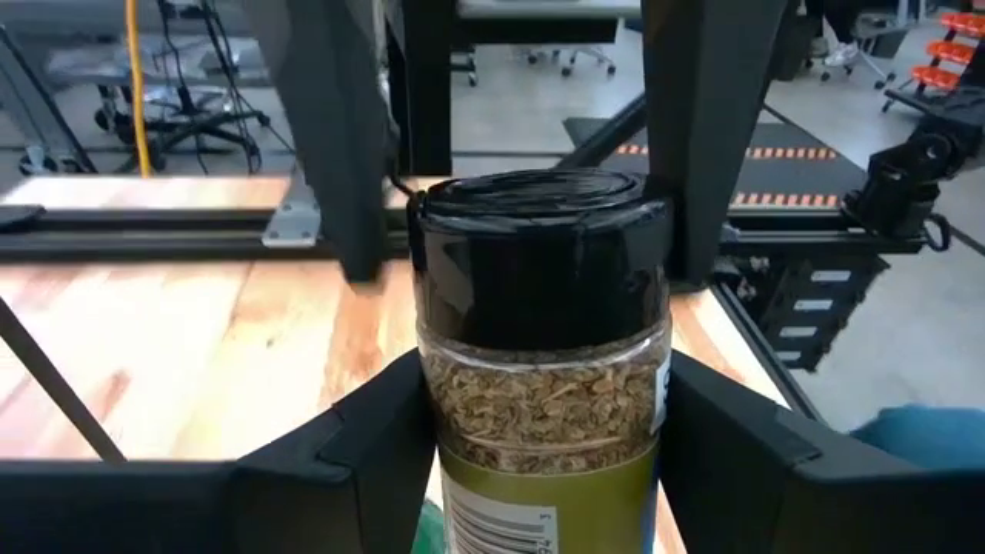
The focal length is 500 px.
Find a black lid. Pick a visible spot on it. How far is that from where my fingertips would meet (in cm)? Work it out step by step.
Where the fingertips would meet: at (542, 368), depth ~ 11.0 cm
Black lid: at (542, 243), depth ~ 6.7 cm
Ahead = object depth - fingertip depth = 6.7 - 11.0 = -4.3 cm
Right of the fingertips ~ -0.4 cm
Down from the fingertips ~ -2.4 cm
Straight-line distance = sqrt(ahead**2 + right**2 + down**2) = sqrt((-4.3)**2 + (-0.4)**2 + (-2.4)**2) = 4.9 cm
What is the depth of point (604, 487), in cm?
7.9
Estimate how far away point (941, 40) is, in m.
3.30
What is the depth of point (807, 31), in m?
3.81
